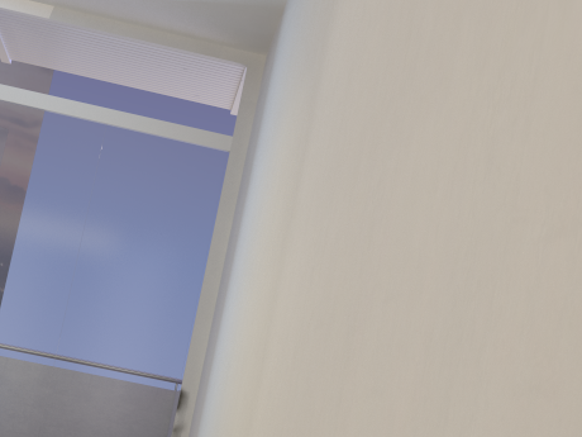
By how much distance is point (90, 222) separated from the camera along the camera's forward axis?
8937mm

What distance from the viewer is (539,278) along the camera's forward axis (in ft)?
4.53

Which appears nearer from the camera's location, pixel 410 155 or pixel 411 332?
pixel 411 332

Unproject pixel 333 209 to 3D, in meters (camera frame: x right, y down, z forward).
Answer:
(0.13, -0.02, 3.34)

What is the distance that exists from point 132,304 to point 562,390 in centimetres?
783

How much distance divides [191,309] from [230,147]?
53.3 inches

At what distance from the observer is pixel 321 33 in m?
4.90

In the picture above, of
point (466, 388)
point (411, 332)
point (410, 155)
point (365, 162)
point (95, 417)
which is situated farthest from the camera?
point (95, 417)

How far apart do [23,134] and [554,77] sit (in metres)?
7.89

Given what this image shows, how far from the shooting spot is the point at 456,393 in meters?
1.63

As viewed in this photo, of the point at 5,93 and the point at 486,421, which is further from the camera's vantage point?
the point at 5,93

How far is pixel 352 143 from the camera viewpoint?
325 centimetres

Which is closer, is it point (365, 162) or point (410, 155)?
point (410, 155)

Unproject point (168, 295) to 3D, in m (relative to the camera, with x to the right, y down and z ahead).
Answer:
(-0.98, 0.62, 8.93)

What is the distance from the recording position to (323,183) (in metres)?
3.72

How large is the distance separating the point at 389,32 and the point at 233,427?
2532 mm

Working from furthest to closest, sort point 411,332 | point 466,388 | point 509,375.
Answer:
point 411,332 > point 466,388 > point 509,375

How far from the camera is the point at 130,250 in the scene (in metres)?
8.94

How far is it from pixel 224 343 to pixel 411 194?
4702mm

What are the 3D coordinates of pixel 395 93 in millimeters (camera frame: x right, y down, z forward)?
(250, -298, 2716)

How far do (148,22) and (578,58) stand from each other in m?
7.91

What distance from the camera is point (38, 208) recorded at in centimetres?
890

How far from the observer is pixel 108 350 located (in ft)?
28.9
